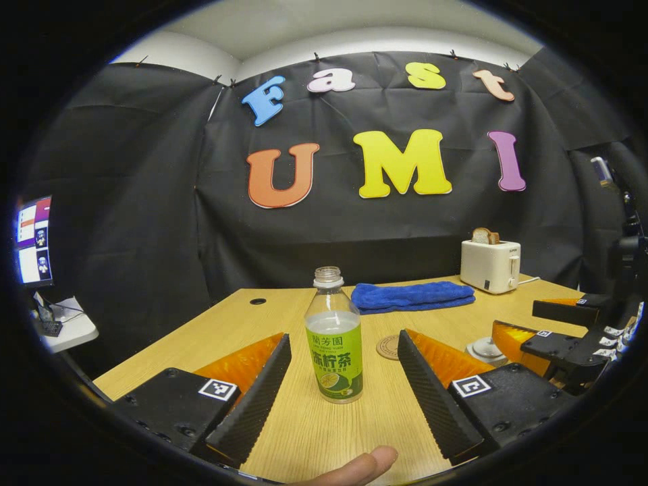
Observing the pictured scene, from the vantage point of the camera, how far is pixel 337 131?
72.6 centimetres

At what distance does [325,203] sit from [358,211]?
11.8cm

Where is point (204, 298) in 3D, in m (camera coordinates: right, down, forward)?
(-0.504, 0.259, 0.777)

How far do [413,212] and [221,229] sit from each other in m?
0.729

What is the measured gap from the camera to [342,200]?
0.723 m

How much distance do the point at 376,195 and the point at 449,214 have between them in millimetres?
275

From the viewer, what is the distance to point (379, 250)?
27.95 inches

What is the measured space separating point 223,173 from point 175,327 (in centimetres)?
73.2

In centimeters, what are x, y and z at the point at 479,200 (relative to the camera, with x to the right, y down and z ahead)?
(56.5, -18.3, 62.8)

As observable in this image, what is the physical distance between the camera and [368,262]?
2.372ft

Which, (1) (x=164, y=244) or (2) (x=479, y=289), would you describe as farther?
(1) (x=164, y=244)

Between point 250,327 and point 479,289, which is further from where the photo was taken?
point 479,289

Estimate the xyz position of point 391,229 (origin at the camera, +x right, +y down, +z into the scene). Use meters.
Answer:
(0.224, -0.051, 0.697)

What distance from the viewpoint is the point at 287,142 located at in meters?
0.770

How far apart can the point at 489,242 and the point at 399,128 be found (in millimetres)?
556

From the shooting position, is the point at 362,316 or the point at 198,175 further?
the point at 198,175

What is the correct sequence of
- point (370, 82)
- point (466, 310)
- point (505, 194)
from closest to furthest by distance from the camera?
point (466, 310)
point (505, 194)
point (370, 82)

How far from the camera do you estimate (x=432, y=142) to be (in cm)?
64.6

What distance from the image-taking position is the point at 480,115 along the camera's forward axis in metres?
0.585

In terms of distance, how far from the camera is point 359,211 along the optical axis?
28.10 inches

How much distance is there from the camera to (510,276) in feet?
1.408

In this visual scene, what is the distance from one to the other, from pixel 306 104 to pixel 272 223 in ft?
2.007

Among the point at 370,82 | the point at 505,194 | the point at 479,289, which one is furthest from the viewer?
the point at 370,82
